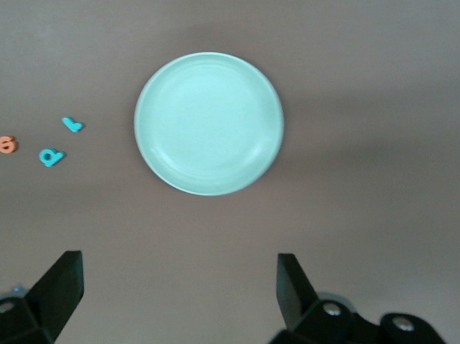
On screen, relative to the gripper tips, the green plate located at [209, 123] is higher.
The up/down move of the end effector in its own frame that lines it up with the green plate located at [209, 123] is 1.9 inches up.
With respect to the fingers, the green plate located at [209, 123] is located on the right.
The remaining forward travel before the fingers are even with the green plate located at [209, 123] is 12.3 inches.
